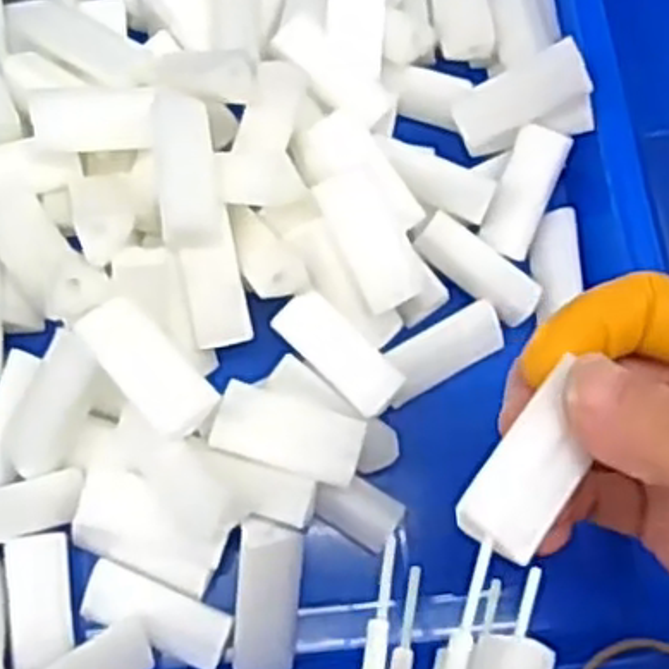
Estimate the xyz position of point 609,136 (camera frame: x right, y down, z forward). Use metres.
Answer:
(0.095, -0.068, 0.358)

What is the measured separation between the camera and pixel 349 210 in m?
0.327

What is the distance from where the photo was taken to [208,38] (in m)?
0.361

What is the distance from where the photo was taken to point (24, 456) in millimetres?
325

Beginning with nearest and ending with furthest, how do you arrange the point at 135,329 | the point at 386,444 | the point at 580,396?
1. the point at 580,396
2. the point at 135,329
3. the point at 386,444

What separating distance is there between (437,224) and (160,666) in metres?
0.167

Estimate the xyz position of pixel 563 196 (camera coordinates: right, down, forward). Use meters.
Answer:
(0.083, -0.050, 0.379)

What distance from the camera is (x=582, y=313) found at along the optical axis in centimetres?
25.2

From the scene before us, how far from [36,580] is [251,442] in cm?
7.7

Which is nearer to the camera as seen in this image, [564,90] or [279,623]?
[279,623]

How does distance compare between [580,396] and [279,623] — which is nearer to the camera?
[580,396]

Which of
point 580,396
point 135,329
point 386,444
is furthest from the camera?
point 386,444

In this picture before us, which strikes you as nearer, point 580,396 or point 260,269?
point 580,396

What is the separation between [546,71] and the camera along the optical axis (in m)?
0.356

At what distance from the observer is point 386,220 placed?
12.96 inches

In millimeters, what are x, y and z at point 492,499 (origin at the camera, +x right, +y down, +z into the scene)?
(35, 36, 233)

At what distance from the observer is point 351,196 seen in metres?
0.327

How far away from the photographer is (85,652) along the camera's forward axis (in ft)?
1.019

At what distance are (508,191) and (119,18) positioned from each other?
15.3 cm

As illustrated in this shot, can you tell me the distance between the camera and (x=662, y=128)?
384 mm

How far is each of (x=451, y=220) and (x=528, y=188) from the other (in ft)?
0.096

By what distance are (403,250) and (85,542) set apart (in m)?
0.134

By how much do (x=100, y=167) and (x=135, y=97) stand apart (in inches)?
1.19
